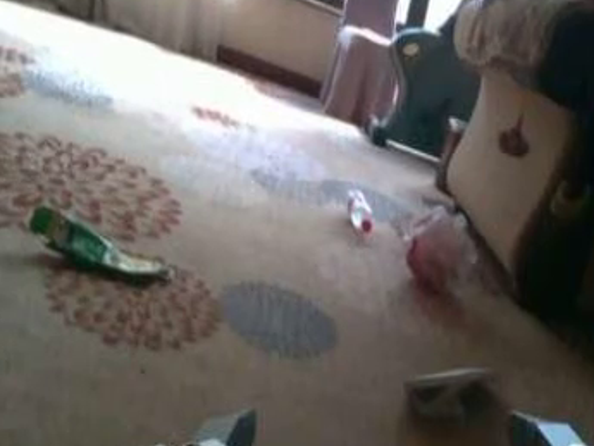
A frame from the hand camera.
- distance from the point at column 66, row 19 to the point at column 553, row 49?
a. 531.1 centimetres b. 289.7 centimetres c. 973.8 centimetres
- b
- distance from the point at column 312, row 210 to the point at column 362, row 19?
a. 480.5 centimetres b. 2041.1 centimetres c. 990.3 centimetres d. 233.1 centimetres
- d
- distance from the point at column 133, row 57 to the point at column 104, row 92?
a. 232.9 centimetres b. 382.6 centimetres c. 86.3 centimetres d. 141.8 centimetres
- c
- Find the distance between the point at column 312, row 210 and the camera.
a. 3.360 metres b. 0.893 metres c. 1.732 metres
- c
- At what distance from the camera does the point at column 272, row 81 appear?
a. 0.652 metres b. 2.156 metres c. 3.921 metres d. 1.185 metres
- c
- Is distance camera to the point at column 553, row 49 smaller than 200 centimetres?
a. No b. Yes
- b
